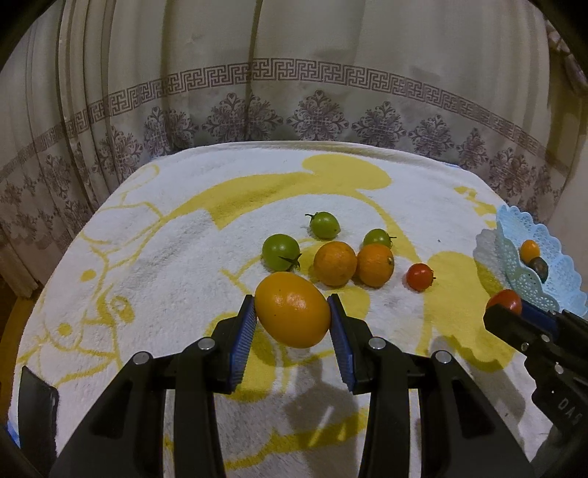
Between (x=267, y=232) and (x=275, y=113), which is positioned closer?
(x=267, y=232)

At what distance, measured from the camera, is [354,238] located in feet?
0.814

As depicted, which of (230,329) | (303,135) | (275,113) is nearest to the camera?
(230,329)

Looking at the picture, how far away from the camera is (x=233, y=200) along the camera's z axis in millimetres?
273

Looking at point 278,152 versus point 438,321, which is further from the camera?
point 278,152

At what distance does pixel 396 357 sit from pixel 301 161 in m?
0.360

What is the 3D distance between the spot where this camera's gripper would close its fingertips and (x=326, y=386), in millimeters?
73

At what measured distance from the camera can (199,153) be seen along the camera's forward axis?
38.2cm

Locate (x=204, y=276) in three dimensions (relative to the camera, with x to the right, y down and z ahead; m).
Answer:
(-0.081, 0.031, 0.199)

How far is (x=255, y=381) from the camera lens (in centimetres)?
13.7

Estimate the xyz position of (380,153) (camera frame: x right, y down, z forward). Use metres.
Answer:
(0.181, -0.182, 0.412)

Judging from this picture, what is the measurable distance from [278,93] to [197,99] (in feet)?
0.594

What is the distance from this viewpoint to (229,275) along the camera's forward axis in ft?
0.663

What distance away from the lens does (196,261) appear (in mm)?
210

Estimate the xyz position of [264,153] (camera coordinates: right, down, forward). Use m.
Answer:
(-0.050, -0.163, 0.392)

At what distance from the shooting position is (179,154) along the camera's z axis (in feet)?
1.262

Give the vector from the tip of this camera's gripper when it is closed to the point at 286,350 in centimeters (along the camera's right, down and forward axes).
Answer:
(-0.4, 4.6, 2.6)

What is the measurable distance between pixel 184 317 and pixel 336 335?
0.132m

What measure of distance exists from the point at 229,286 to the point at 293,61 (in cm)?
43.6

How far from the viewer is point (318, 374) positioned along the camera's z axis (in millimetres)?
144

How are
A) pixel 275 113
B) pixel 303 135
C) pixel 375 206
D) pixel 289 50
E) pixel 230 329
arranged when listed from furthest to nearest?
pixel 303 135 > pixel 275 113 > pixel 289 50 > pixel 375 206 > pixel 230 329

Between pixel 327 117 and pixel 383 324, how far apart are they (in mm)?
459

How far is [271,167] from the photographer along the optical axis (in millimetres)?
352

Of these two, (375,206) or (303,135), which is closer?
(375,206)

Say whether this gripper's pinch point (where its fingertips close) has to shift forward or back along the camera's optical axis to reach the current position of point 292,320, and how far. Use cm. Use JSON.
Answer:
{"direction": "back", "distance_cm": 2.7}

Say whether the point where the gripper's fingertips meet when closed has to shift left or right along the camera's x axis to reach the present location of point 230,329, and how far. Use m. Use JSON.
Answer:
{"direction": "left", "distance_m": 0.026}

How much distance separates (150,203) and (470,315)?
1.377 ft
